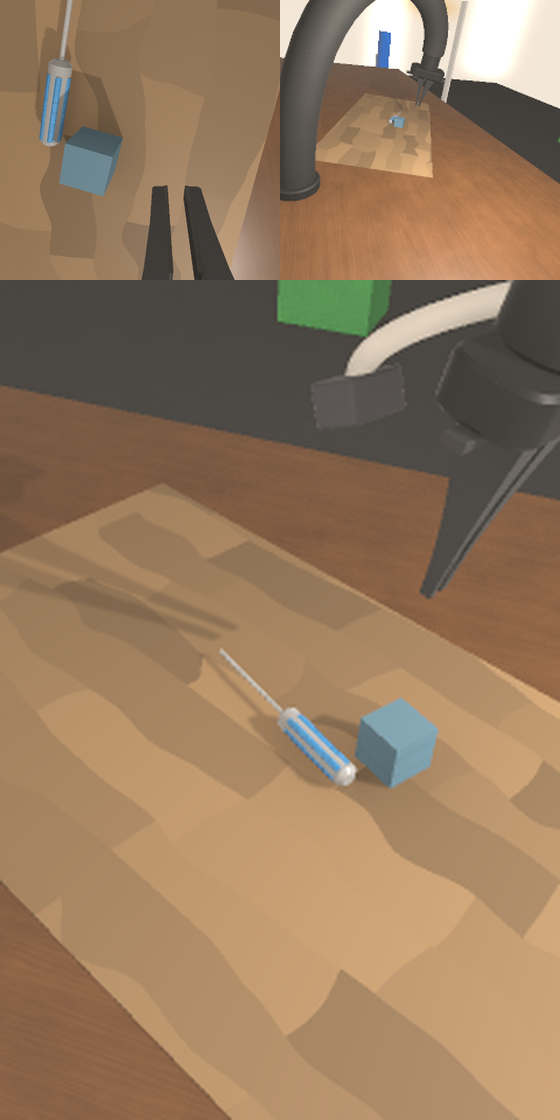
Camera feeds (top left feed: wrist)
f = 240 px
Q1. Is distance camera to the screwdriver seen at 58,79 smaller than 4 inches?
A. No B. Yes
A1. A

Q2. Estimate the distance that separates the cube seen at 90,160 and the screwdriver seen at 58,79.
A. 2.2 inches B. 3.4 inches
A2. A

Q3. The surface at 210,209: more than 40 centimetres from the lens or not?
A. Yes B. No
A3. B

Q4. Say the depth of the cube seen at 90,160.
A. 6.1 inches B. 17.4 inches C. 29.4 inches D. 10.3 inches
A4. A

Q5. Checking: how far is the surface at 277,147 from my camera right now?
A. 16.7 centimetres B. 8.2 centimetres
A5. A

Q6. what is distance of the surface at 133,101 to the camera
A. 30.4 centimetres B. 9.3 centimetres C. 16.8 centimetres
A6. C

